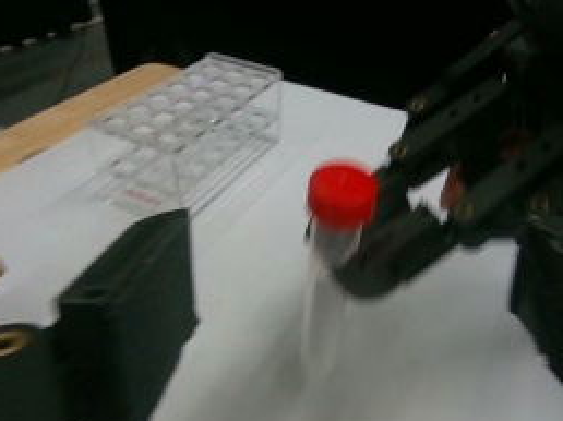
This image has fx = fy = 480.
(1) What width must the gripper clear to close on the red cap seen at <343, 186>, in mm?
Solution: 20 mm.
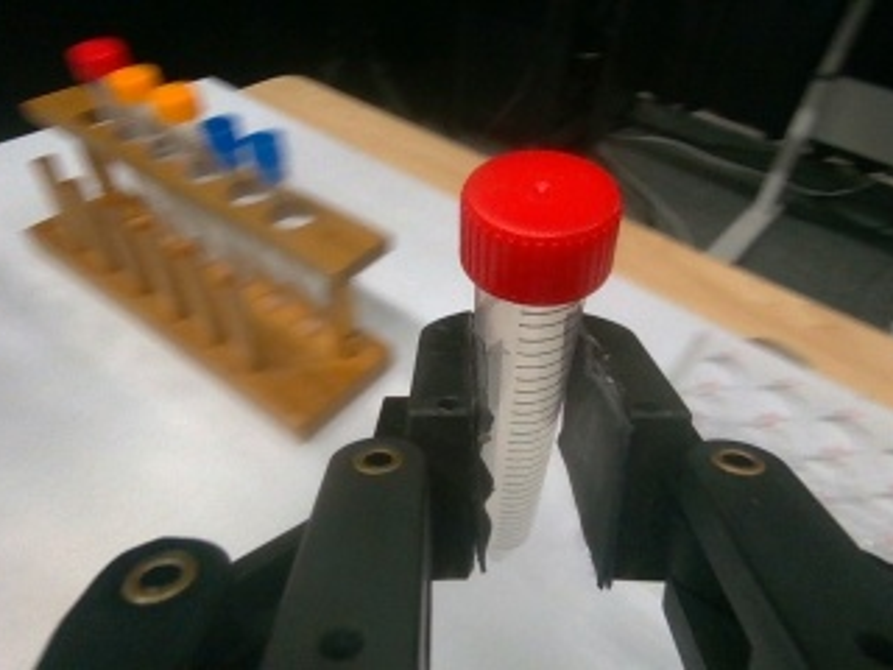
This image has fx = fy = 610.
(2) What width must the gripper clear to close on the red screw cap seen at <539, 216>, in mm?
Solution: 17 mm.
